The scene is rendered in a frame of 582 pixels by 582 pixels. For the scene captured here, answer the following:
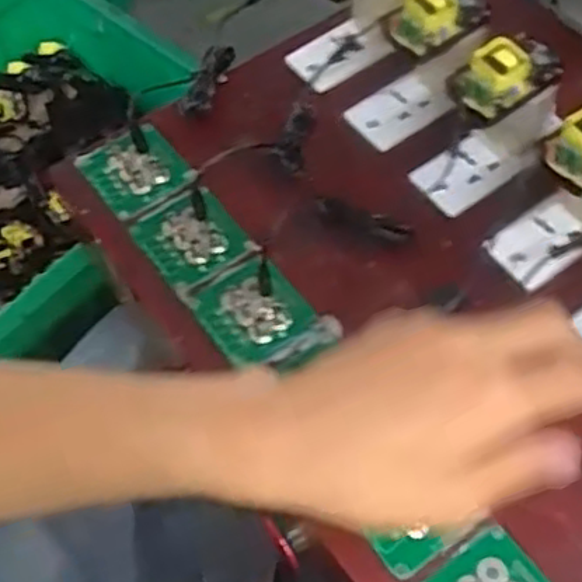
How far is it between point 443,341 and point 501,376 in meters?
0.027

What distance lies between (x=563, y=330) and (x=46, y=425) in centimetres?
23.5

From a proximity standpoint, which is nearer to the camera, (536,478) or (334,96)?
(536,478)

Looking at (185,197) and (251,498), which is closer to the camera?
(251,498)

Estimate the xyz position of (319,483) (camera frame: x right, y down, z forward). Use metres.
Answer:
(0.011, 0.078, 0.343)

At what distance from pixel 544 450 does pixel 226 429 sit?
14.3 cm

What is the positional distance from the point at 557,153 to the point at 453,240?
10.2 centimetres

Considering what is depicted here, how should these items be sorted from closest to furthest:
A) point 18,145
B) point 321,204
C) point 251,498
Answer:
point 251,498
point 321,204
point 18,145

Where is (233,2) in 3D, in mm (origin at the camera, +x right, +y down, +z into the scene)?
(-126, -636, 1826)

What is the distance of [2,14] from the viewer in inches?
41.14

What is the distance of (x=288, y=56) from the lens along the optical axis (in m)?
0.647

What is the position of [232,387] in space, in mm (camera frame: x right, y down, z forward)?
(-25, 42, 365)

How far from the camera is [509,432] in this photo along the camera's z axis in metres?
0.349

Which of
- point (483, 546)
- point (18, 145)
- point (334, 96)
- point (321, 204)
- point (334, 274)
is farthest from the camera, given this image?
point (18, 145)

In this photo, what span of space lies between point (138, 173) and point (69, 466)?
274mm

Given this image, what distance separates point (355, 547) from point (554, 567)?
0.109 m

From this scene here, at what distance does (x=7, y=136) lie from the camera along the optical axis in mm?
1048

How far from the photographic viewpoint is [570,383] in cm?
36.8

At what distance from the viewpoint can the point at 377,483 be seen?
0.343 metres

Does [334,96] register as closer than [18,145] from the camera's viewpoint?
Yes

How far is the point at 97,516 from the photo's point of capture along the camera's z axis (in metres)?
0.644

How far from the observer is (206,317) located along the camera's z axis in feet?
1.763

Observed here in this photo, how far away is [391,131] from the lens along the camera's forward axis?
613 millimetres
